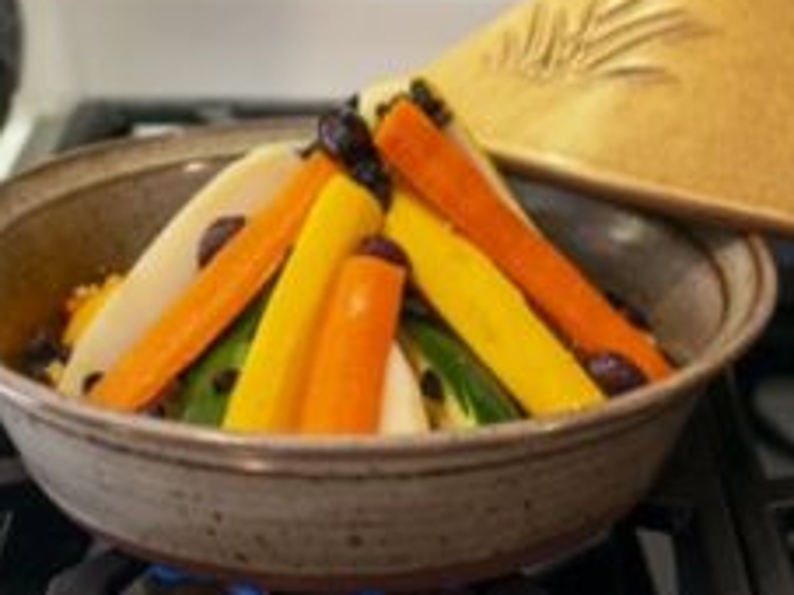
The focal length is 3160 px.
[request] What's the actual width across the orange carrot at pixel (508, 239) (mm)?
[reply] 18 millimetres.
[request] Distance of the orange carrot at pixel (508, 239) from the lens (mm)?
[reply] 1089 millimetres.
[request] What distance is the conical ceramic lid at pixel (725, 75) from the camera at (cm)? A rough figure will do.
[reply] 115 centimetres.
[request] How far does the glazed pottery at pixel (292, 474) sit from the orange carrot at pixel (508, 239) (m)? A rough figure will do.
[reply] 0.17 metres.
